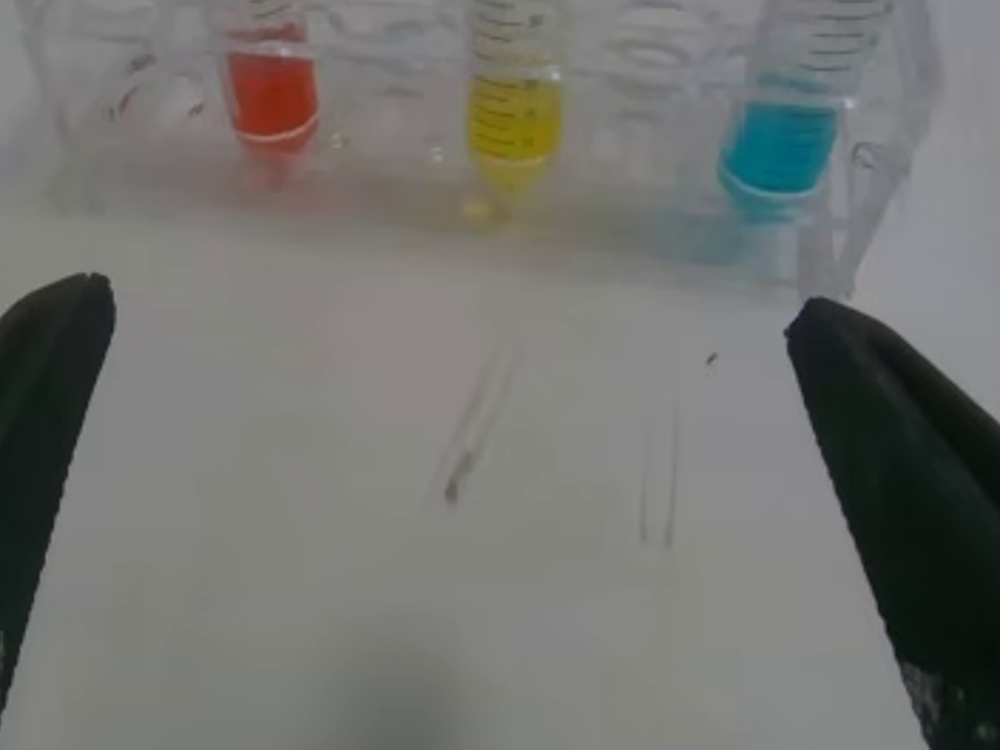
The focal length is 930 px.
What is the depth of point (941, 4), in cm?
35.6
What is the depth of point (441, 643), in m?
0.212
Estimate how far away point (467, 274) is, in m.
0.280
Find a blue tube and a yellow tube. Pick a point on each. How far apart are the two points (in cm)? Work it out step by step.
Blue tube: pixel (811, 49), depth ≈ 21.8 cm
Yellow tube: pixel (515, 21), depth ≈ 23.0 cm
Gap in the image plane ≈ 6.9 cm
Depth gap = 23.0 − 21.8 = 1.2 cm
Straight-line distance = √(gap in the image plane² + depth gap²) = √(6.9² + 1.2²) = 7.0 cm
